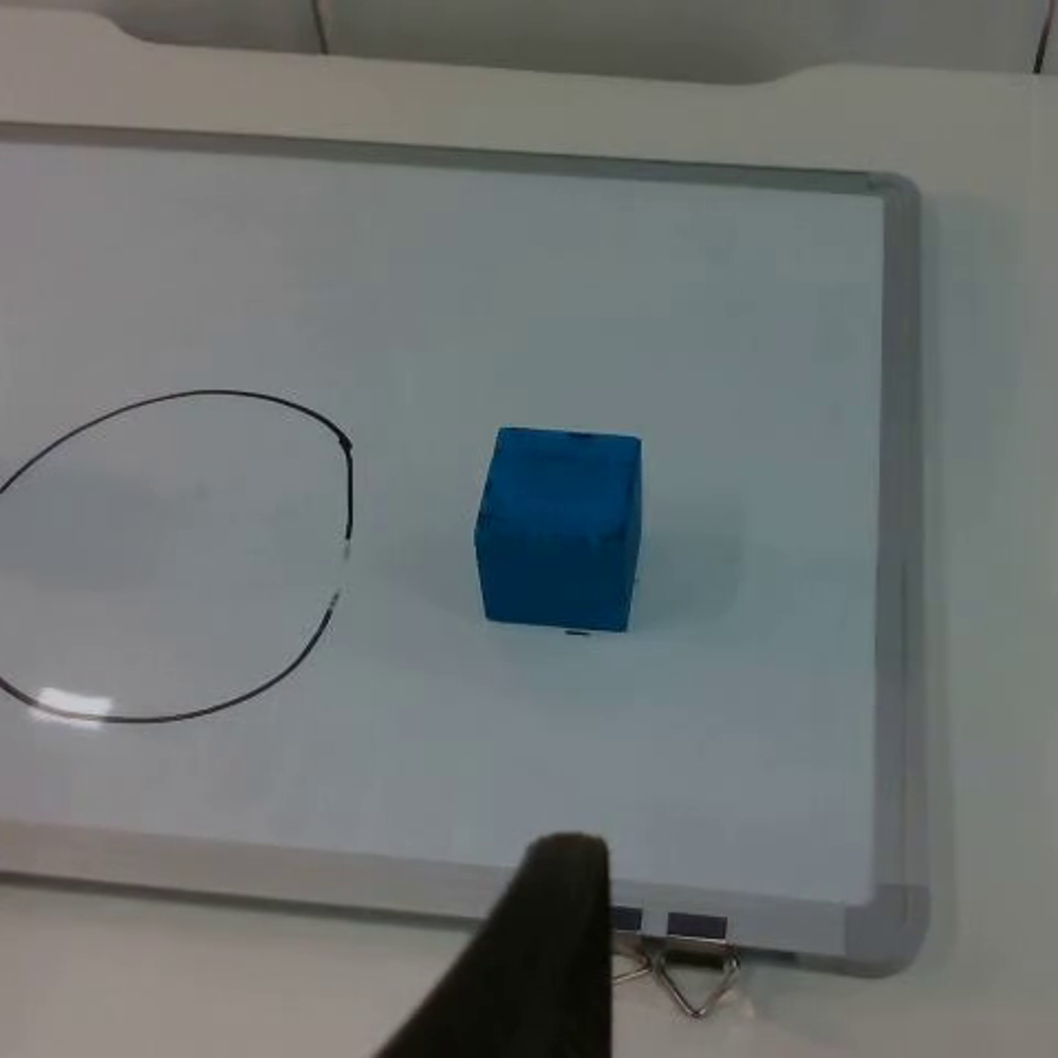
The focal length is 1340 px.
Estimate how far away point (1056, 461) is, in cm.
52.6
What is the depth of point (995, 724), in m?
0.448
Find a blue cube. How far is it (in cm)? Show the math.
Location: (563, 532)
Edge pixels: (550, 627), (566, 429)
Apparent size = √((566 − 550)² + (627 − 429)²) = 199 px
Real size ≈ 6.8 cm
Depth = focal length × real size / apparent size = 1340 × 6.8 / 199 = 45.8 cm
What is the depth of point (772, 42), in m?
0.723
